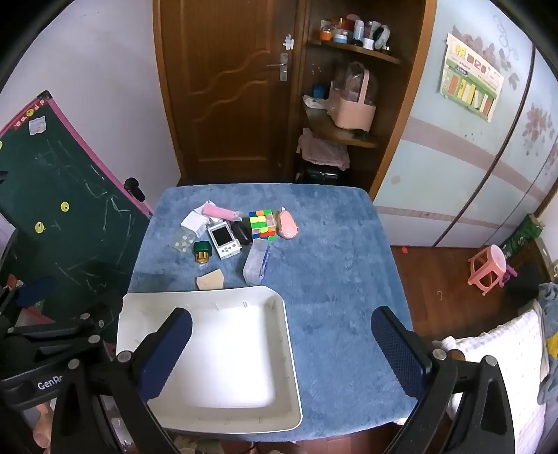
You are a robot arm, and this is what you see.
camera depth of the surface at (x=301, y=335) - 39.3 cm
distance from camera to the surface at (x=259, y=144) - 140.4 cm
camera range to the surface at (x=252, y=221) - 48.5 cm
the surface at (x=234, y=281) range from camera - 45.4 cm
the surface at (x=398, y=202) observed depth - 102.8 cm
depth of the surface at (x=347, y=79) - 68.9 cm
